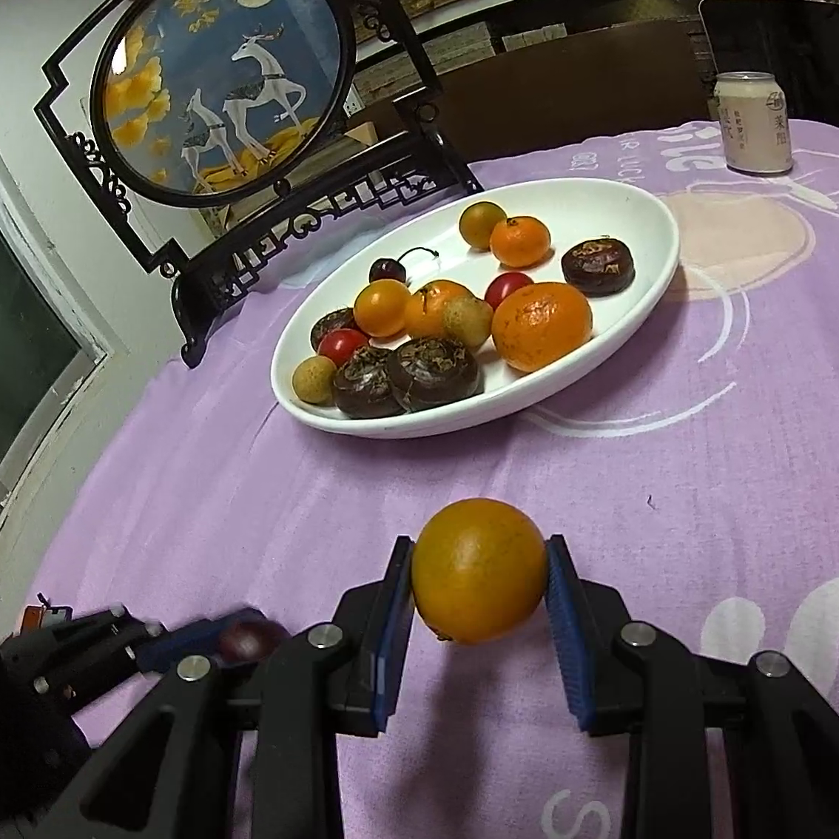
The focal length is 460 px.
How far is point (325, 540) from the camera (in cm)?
19.6
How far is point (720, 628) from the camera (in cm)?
11.5
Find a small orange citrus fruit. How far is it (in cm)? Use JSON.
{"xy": [479, 570], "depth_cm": 9.8}
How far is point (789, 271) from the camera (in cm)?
19.8
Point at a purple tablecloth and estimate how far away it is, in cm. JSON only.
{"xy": [823, 433], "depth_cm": 13.6}
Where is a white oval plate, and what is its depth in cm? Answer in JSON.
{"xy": [646, 211], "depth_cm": 23.8}
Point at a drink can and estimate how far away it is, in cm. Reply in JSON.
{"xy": [753, 123], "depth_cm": 25.5}
